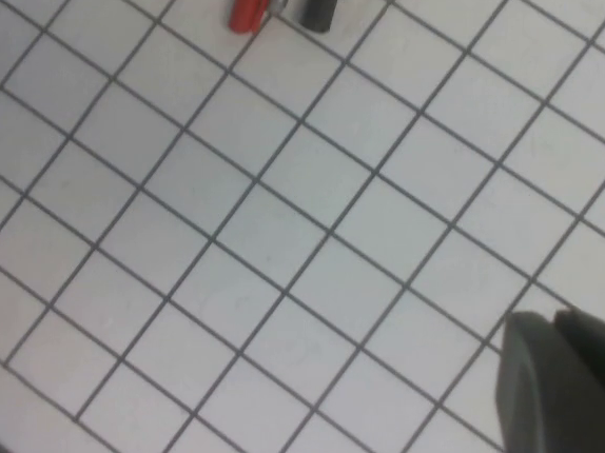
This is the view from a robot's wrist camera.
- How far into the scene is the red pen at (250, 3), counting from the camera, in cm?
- 35.3 centimeters.
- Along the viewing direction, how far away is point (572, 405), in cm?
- 8.1 centimeters.
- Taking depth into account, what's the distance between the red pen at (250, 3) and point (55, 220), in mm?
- 161 millimeters.
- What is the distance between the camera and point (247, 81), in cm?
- 35.5 centimeters.
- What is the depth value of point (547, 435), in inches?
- 2.9 inches.
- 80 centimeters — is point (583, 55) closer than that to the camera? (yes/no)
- Yes.
